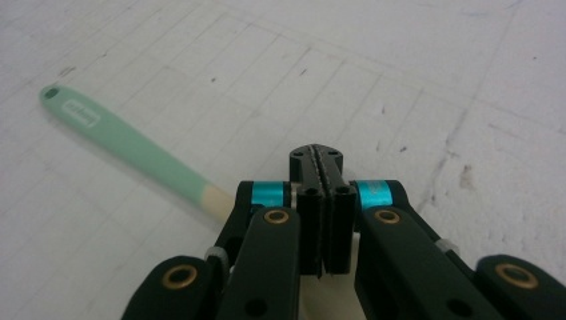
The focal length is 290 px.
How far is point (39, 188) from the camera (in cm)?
12.3
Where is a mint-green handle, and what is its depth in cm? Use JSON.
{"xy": [70, 104], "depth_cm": 14.4}
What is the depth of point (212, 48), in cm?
15.5
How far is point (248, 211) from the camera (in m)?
0.080
